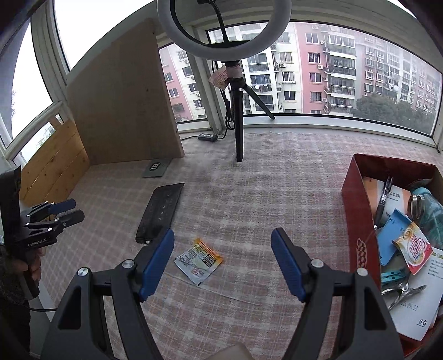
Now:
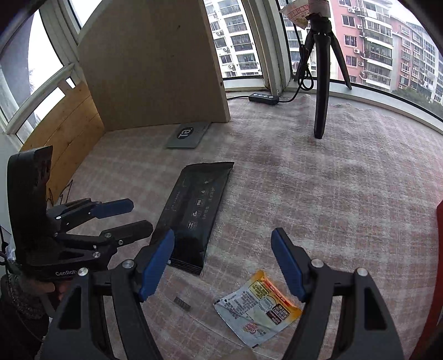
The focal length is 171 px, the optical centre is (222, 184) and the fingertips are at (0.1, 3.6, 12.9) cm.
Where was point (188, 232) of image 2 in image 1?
[157, 222]
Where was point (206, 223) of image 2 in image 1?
[168, 217]
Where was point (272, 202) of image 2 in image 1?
[205, 202]
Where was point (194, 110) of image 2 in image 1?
[160, 149]
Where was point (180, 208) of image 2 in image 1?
[153, 212]
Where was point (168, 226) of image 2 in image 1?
[147, 222]
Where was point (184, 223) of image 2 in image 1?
[156, 219]
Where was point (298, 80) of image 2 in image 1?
[226, 122]
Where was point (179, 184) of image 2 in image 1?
[152, 199]
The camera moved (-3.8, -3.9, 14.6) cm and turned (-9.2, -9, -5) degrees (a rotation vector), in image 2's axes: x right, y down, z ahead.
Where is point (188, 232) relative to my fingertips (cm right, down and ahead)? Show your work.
Match in image 1: (157, 222)
Lens distortion: small
Corrected for the turn = (157, 222) rotated by (9.2, 9, 5) degrees = (186, 189)
Parallax in y = 189 - 232 = -43 px
Pixels from centre = 189 - 184 = 5 px
Depth = (focal length · move down - pixels from centre · move ahead) / parallax = (171 · (-3.9) - 5 · 14.6) / (-43) = (-666.9 - 73) / (-43) = -739.9 / (-43) = 17.2 cm
Right of the camera ≈ -3.6 cm
Down from the camera ≈ 5.0 cm
Offset = (right, down, depth) - fingertips = (-3.6, 5.0, 17.2) - (0.1, 3.6, 12.9) = (-3.7, 1.4, 4.3) cm
Between the fingers? no
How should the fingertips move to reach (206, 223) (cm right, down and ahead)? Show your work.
Match in image 1: (168, 217)
Lens distortion: small
Corrected for the turn = (168, 217) rotated by (9.2, 9, 5) degrees = (196, 185)
Parallax in y = 185 - 223 = -38 px
Pixels from centre = 185 - 184 = 1 px
Depth = (focal length · move down - pixels from centre · move ahead) / parallax = (171 · (-3.9) - 1 · 14.6) / (-38) = (-666.9 - 14.6) / (-38) = -681.5 / (-38) = 17.9 cm
Right of the camera = (x - centre x) · depth / focal length = (206 - 222) · 17.9 / 171 = -1.7 cm
Down from the camera = (y - centre y) · depth / focal length = (223 - 184) · 17.9 / 171 = 4.1 cm
Offset = (right, down, depth) - fingertips = (-1.7, 4.1, 17.9) - (0.1, 3.6, 12.9) = (-1.8, 0.5, 5.0) cm
Between the fingers? no
